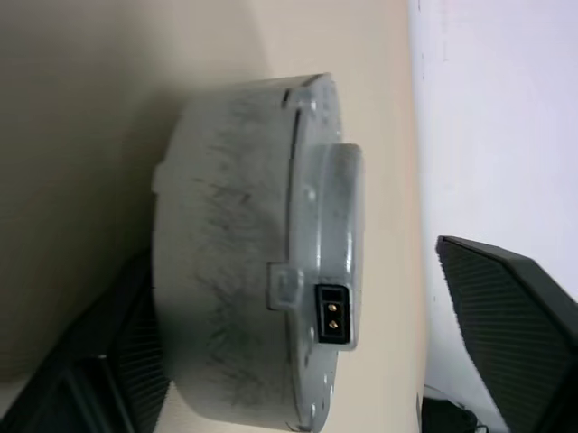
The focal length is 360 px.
The distance separating the small two-pin socket at x=331, y=315 and point x=552, y=286 is roughly 1.7 inches.
As the crow flies, point x=172, y=321 to point x=452, y=36 is 21.2 inches.
The range from the camera to the small two-pin socket at x=331, y=315 is 2.8 inches.
In terms of distance to the camera, between point x=452, y=36 and point x=308, y=98 the larger belongs to point x=452, y=36.
Along the camera's viewing axis, point x=336, y=301 is 2.8 inches out.
From the lens, point x=181, y=338 is about 2.7 inches away.
The camera sees point x=552, y=286 at a depth of 2.6 inches.
